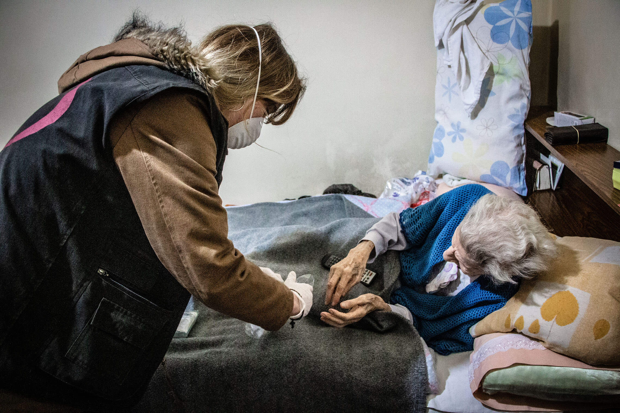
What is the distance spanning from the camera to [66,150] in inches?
28.4

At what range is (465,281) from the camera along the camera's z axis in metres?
1.43

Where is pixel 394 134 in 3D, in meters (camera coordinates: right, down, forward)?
(0.51, -0.44, 2.37)

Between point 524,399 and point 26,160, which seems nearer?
point 26,160

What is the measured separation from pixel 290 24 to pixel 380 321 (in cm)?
167

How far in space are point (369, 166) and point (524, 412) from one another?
1578 mm

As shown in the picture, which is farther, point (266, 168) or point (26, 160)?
point (266, 168)

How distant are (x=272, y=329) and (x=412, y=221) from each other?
0.83 meters

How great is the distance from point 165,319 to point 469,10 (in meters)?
1.79

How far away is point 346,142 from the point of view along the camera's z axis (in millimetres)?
2406

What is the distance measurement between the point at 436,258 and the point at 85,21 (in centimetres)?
219

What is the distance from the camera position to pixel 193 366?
1256mm

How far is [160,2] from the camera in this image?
2.10m

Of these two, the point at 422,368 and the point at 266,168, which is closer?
the point at 422,368

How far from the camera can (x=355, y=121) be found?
235cm

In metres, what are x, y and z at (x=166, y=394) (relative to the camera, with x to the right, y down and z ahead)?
(-0.47, 0.61, 1.25)

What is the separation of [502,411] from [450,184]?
43.0 inches

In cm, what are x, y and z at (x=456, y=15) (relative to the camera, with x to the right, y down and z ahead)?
(69, -89, 181)

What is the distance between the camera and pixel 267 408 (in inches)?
50.5

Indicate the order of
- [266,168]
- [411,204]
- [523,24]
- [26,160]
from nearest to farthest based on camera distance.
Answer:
[26,160] → [523,24] → [411,204] → [266,168]

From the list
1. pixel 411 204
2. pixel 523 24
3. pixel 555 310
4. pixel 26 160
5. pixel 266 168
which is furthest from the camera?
pixel 266 168

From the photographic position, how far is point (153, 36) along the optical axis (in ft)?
2.80

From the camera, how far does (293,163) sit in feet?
8.16
